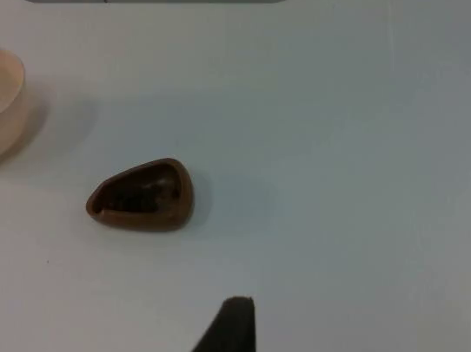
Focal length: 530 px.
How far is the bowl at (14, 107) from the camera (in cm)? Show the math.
True span ~ 9.2 cm
Opposite edges: (14, 55), (14, 143)
Apparent span = 143 - 55 = 88 px
Distance from the camera = focal length * true span / apparent span = 530 * 9.2 / 88 = 55.4 cm
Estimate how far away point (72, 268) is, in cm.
45.7
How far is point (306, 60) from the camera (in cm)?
63.5
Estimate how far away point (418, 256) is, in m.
0.450
